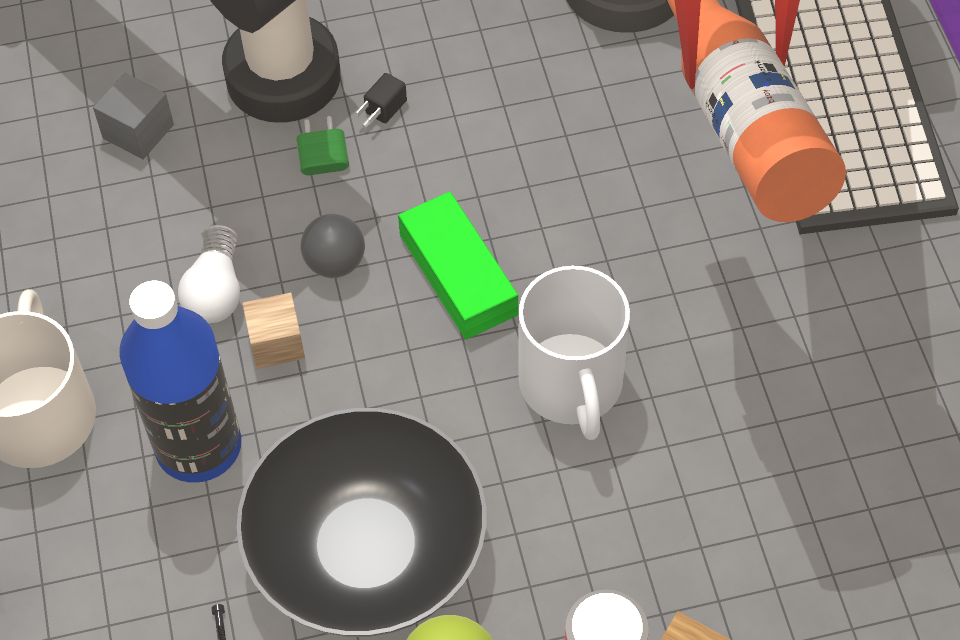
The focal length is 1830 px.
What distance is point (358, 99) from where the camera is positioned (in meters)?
1.559

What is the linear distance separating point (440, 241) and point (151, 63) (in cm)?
33.0

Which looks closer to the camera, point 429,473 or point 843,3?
point 429,473

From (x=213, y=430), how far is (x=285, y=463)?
0.202 feet

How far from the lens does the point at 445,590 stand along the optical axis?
1.297 metres

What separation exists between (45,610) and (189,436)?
6.50 inches

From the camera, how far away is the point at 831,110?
1.523m

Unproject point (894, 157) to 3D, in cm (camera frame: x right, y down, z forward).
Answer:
(33.9, -13.3, 149.7)

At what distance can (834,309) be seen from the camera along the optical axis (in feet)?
4.733

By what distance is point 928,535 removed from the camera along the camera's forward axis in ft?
4.398

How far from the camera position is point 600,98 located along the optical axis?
1.555 m

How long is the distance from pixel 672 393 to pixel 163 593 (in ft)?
1.348

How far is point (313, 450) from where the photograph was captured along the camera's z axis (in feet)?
4.450

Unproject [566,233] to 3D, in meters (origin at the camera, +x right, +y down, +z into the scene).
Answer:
(0.070, -0.070, 1.484)

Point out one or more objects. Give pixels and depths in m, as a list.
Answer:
- bulb (212, 277): 1.411 m
- bottle (179, 386): 1.250 m

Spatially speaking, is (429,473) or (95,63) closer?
(429,473)

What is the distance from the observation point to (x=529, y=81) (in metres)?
1.566

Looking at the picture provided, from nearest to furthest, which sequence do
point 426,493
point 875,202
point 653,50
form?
point 426,493 < point 875,202 < point 653,50
